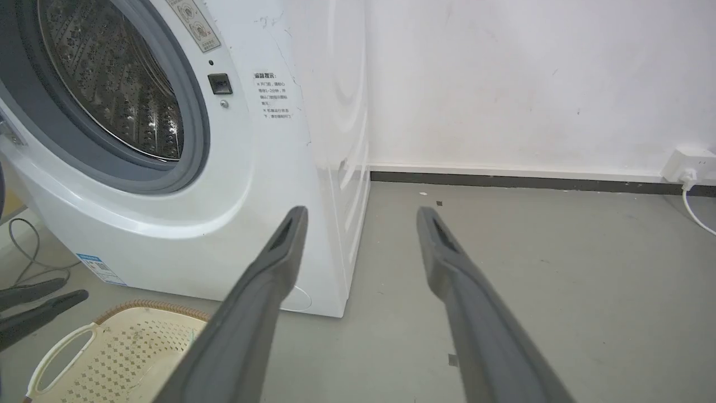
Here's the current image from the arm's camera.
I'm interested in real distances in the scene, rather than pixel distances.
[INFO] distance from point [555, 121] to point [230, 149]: 0.808m
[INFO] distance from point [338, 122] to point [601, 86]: 0.700m
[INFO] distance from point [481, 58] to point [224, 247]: 0.715m
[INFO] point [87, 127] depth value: 0.462m
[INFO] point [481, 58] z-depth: 0.670m
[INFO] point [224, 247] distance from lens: 0.459m
